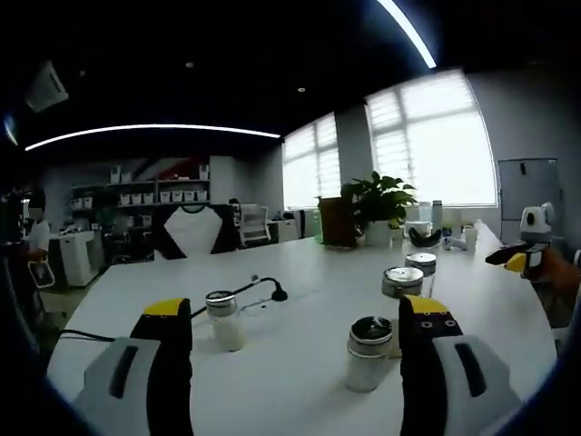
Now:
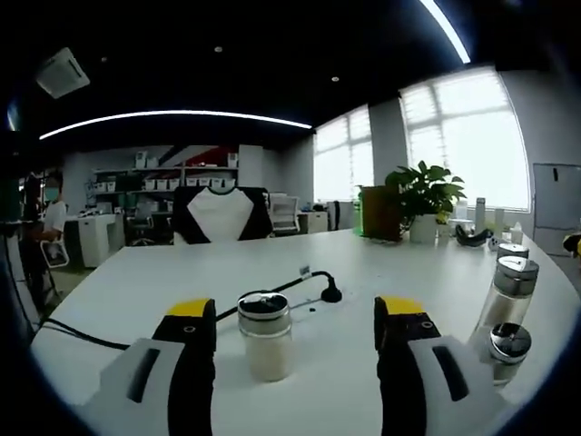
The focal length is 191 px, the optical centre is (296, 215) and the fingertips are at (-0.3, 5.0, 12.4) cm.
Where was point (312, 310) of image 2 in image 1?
[263, 307]
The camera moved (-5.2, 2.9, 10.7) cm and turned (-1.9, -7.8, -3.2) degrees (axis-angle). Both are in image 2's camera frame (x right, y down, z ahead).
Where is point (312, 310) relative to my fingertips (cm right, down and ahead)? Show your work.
In image 1: (263, 307)
Lens distortion: too large to triangulate
Depth ~ 27.8 cm
Right of the camera ~ 2.6 cm
Down from the camera ~ 15.1 cm
Offset = (right, down, depth) - fingertips = (2.6, 15.1, 27.8) - (-0.3, 5.0, 12.4) = (2.9, 10.1, 15.4) cm
Between the fingers? no
